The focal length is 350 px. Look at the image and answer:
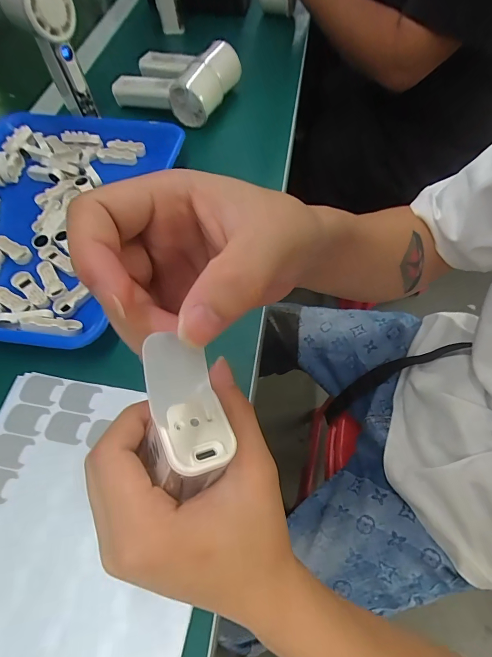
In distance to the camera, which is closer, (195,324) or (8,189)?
(195,324)

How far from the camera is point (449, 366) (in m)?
0.413

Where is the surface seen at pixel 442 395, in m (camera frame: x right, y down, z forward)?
(0.234, 0.081, 0.394)

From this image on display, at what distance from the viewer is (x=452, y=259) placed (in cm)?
31.9

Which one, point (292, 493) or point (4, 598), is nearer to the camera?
point (4, 598)

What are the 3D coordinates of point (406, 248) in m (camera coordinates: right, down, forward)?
(0.133, -0.064, 0.285)

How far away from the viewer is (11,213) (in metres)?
0.454

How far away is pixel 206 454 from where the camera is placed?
14.2 cm

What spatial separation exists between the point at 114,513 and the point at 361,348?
455 mm

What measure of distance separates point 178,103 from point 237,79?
4.90 inches

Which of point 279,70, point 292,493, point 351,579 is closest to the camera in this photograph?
point 351,579

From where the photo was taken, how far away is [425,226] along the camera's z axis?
306 mm

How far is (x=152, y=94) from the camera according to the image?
0.521m

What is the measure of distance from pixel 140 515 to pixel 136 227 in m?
0.115

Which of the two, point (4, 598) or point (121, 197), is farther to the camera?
point (4, 598)

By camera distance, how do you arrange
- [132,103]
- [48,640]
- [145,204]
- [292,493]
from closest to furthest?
1. [145,204]
2. [48,640]
3. [132,103]
4. [292,493]

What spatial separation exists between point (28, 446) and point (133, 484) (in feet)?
0.651

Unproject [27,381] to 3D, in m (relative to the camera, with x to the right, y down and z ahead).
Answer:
(-0.193, 0.049, 0.322)

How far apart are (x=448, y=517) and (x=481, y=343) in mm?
196

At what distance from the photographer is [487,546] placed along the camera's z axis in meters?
0.338

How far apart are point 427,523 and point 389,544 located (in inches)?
1.98

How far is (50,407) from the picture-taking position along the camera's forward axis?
307mm

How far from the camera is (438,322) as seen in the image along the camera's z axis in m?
0.484
